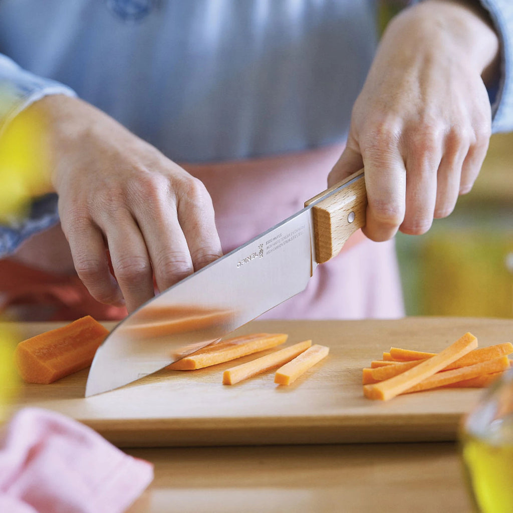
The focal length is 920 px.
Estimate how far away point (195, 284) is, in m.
0.55
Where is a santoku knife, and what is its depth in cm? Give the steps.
Pixel: (229, 288)
Endpoints: (85, 387), (364, 198)
Apparent size = √((364 - 85)² + (387 - 198)²) = 337 px
True size ≈ 21.1 cm
Depth = focal length × true size / apparent size = 920 × 21.1 / 337 = 57.6 cm
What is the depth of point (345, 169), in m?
0.66
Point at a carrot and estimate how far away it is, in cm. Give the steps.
Pixel: (228, 350)
Endpoints: (168, 367), (286, 335)
Apparent size = √((286 - 168)² + (367 - 335)²) = 122 px
True size ≈ 8.1 cm
Depth = focal length × true size / apparent size = 920 × 8.1 / 122 = 61.1 cm
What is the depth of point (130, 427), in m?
0.51
